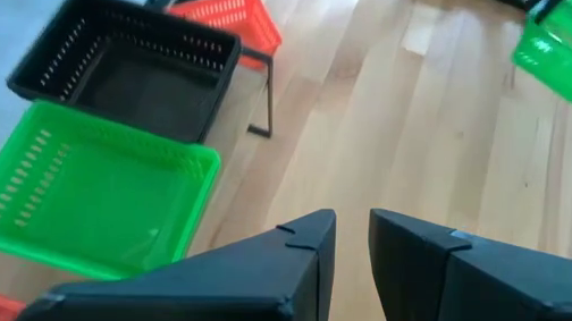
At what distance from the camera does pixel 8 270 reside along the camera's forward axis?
32.1cm

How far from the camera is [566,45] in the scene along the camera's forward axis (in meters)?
0.385

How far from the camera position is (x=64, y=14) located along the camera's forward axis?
13.36 inches

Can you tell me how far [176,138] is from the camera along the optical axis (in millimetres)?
304

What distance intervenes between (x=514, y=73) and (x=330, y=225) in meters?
0.687

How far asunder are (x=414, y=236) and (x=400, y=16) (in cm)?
66.6

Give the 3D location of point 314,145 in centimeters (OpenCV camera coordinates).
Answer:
(4.4, -2.2, 54.4)

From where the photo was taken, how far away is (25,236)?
12.01 inches

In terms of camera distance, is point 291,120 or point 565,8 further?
point 291,120

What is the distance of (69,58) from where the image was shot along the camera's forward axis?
0.354 meters

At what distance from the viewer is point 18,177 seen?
0.988ft

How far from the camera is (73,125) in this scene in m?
0.321

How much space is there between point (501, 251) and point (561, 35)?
17.86 inches

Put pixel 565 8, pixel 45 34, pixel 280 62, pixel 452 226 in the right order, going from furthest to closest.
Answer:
pixel 280 62 > pixel 452 226 > pixel 565 8 > pixel 45 34

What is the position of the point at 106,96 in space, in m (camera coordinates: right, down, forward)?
(-0.175, -0.062, 0.375)

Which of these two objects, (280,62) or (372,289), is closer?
(372,289)

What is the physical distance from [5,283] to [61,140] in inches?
4.87

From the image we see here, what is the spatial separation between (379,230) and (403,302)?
0.021m

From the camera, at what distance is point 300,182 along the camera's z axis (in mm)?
521

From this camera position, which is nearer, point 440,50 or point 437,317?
point 437,317

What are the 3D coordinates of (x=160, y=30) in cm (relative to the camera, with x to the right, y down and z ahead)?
(-12.0, -12.6, 36.7)

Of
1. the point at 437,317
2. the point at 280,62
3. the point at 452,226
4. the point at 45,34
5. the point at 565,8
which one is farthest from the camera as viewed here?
the point at 280,62

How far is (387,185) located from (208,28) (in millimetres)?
325
